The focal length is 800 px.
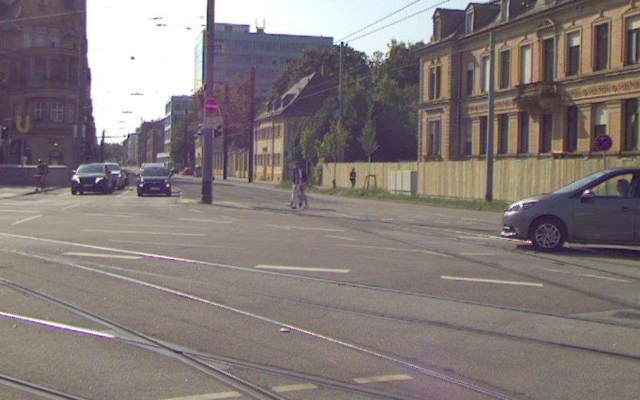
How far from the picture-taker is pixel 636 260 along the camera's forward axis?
13781 mm

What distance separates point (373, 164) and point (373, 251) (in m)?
47.8

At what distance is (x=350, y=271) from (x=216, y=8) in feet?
69.0

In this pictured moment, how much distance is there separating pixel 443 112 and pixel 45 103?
1496 inches

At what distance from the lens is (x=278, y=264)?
1162 centimetres

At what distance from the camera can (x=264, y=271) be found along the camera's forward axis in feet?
35.0

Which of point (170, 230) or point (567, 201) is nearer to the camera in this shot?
point (567, 201)

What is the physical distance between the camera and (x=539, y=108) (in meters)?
50.3

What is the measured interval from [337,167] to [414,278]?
5962 cm

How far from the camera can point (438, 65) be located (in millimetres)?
62945

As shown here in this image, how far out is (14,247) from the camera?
504 inches

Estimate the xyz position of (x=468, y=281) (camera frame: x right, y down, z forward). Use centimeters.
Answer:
(187, 99, 1042)

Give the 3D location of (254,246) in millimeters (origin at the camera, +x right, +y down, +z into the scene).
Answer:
(-1138, 769, 13741)

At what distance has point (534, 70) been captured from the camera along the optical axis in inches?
2013

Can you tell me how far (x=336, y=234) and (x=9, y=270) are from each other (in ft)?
26.3

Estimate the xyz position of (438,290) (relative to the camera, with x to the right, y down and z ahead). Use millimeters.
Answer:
(1402, 1035, 9785)

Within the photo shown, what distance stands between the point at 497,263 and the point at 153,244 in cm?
584

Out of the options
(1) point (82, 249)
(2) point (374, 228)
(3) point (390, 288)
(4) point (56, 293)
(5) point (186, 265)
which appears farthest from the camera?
(2) point (374, 228)

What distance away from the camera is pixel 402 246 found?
48.8 feet

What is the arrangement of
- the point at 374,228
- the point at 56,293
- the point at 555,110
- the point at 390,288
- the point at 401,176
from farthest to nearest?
1. the point at 555,110
2. the point at 401,176
3. the point at 374,228
4. the point at 390,288
5. the point at 56,293

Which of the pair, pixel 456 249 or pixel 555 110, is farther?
pixel 555 110

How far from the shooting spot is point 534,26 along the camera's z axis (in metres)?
50.9
